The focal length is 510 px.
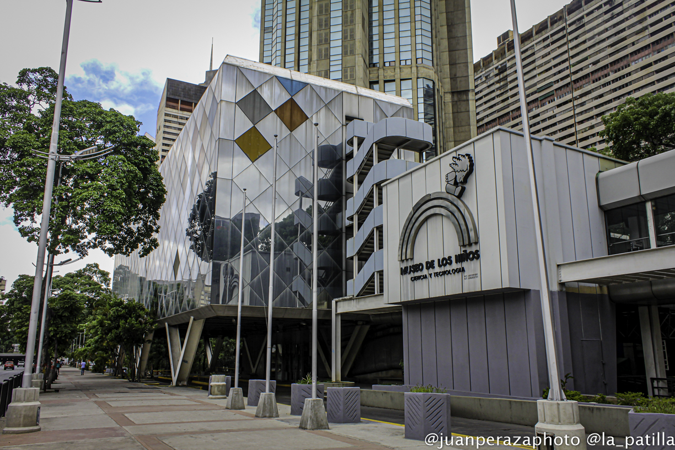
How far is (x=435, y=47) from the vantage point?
6925cm

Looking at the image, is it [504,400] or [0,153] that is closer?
[504,400]

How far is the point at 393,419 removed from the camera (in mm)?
17703

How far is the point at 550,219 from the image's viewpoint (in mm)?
18719

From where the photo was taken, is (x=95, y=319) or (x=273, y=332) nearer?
(x=273, y=332)

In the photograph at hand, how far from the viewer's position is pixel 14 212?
30.7 m

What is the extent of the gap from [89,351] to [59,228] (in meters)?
31.8

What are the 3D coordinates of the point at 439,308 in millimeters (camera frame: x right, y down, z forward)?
(4287, 3520, 21344)

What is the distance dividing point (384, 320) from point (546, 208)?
14721 mm

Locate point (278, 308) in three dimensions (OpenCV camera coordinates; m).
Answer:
(-3.90, 5.54, 33.59)

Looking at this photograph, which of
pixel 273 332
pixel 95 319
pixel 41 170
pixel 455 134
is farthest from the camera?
pixel 455 134

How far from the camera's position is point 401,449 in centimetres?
1138

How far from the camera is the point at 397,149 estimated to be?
35.8m

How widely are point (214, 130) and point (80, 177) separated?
9.08 meters

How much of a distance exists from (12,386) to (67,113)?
18.2 metres

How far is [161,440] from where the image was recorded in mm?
12430

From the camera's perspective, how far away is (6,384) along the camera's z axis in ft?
62.1

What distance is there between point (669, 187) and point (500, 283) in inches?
285

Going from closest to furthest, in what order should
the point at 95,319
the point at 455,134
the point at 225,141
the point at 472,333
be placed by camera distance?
the point at 472,333 → the point at 225,141 → the point at 95,319 → the point at 455,134

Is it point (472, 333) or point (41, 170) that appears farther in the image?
point (41, 170)

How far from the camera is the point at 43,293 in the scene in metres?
30.9

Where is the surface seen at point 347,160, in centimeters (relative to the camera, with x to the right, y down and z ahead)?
(79, -499, 3938)

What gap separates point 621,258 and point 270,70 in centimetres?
2862
